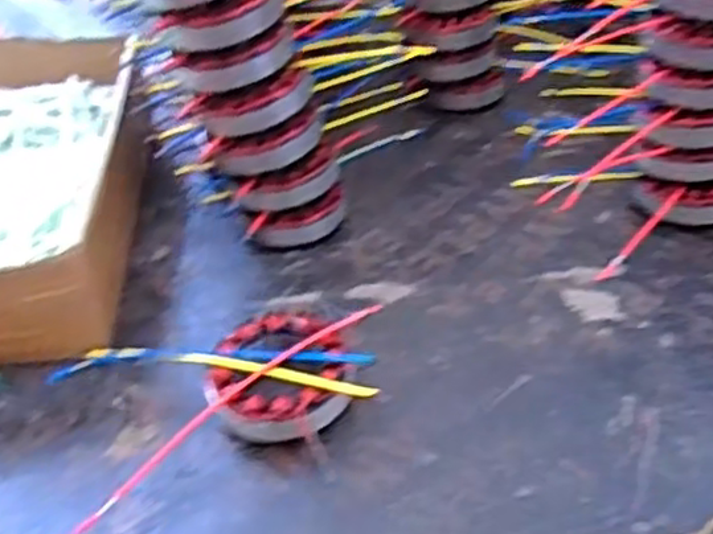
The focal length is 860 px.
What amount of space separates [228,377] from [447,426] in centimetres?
13.4

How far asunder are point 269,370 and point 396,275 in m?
0.15

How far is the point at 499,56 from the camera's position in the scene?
760 millimetres

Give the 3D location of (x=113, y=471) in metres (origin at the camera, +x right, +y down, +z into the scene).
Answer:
(-0.141, 0.119, 0.510)

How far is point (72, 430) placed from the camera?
1.757 feet

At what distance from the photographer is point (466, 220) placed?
663mm

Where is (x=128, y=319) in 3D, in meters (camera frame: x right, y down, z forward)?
(-0.158, 0.036, 0.609)

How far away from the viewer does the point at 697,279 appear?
1.923ft

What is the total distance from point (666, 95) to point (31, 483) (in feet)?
1.55

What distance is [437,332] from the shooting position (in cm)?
57.5

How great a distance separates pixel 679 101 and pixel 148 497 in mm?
425

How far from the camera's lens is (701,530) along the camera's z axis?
0.44 m

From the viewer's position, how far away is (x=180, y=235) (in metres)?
0.67

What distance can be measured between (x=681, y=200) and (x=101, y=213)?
0.41 meters

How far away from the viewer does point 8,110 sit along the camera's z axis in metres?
0.75

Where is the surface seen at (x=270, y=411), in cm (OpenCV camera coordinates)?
(-4.9, 8.3, 50.0)

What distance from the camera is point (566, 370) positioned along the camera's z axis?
0.54 meters

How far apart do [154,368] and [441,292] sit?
0.655 feet
